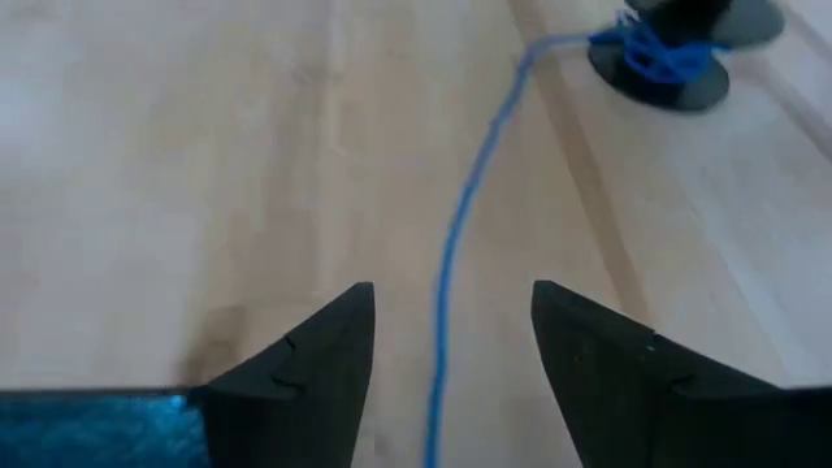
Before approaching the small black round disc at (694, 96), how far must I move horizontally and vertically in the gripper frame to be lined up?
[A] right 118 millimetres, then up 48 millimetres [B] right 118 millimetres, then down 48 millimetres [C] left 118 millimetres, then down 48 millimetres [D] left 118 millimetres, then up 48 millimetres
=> A
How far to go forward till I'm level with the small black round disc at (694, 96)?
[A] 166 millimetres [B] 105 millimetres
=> B
